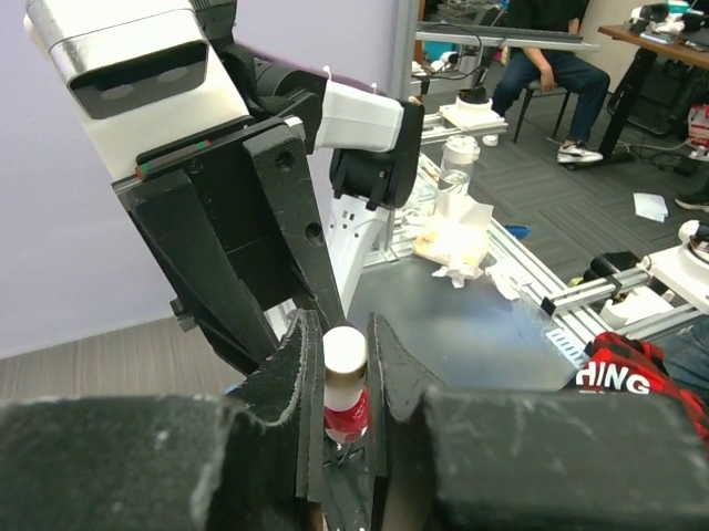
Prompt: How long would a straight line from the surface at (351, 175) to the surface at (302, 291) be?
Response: 336 mm.

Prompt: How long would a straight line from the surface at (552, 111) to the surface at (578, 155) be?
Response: 1001 mm.

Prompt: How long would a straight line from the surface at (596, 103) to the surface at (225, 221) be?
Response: 3293 mm.

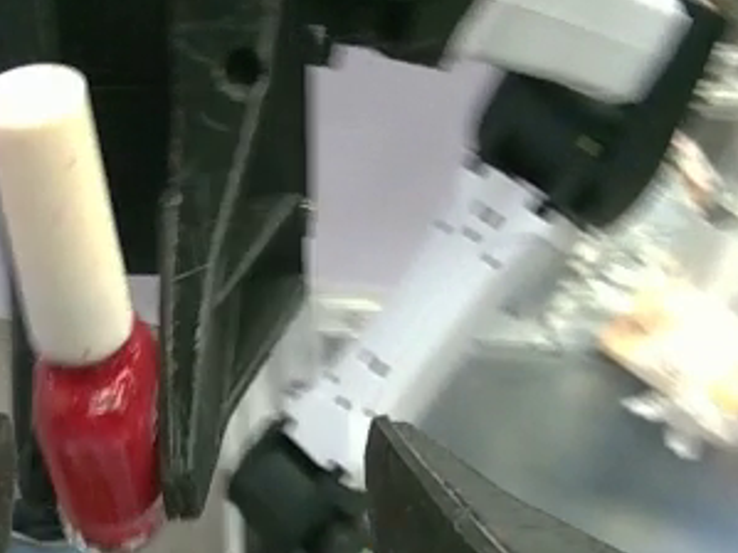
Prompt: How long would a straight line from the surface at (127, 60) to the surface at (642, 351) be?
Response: 744 mm.

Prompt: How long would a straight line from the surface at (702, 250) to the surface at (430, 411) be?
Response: 278 mm.

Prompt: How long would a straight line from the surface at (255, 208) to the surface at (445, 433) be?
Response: 626 mm.

